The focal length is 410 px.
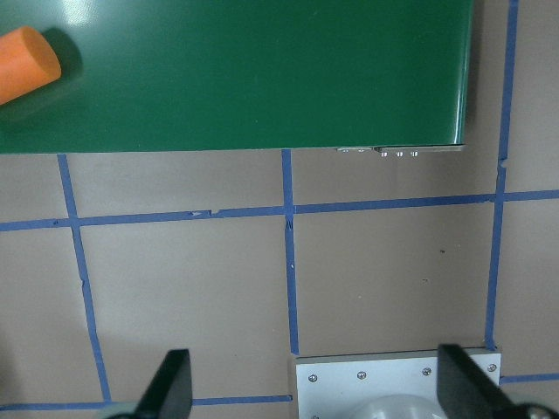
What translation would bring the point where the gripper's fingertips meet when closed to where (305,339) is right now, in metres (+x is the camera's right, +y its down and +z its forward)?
(0.018, 0.103, 0.343)

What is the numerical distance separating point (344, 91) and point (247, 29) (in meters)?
0.100

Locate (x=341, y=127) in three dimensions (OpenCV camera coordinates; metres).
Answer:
(0.054, -0.075, 0.367)

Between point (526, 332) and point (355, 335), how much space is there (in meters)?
0.212

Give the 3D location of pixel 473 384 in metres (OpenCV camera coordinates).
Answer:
(0.056, 0.051, 0.117)

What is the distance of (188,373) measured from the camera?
143mm

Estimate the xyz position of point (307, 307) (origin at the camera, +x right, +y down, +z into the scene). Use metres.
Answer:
(0.032, 0.119, 0.492)

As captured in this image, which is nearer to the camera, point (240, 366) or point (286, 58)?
point (286, 58)

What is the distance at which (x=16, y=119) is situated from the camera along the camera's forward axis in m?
0.369

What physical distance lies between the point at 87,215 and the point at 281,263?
0.751ft

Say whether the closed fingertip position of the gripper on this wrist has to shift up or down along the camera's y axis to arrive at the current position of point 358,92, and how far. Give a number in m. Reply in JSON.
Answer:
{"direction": "up", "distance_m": 0.161}

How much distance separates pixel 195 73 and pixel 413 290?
34.3 cm

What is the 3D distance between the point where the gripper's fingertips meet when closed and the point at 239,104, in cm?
25.9

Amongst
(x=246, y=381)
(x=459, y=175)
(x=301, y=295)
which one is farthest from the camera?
(x=246, y=381)

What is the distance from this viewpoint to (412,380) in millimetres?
506

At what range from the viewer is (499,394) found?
0.365ft

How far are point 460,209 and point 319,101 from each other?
0.713ft

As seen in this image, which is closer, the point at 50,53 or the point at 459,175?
the point at 50,53

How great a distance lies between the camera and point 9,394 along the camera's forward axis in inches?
20.74

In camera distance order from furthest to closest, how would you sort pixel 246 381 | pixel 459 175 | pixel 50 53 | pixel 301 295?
pixel 246 381 → pixel 301 295 → pixel 459 175 → pixel 50 53

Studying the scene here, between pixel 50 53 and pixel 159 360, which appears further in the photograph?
pixel 159 360

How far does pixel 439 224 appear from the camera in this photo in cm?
46.5

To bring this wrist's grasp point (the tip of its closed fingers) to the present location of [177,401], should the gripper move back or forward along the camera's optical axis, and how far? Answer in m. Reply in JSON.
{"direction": "back", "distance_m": 0.032}

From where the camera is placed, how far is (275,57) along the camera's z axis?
355 millimetres

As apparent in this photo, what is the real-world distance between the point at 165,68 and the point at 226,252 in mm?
214

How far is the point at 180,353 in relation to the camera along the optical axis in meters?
0.140

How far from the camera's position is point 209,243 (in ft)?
1.548
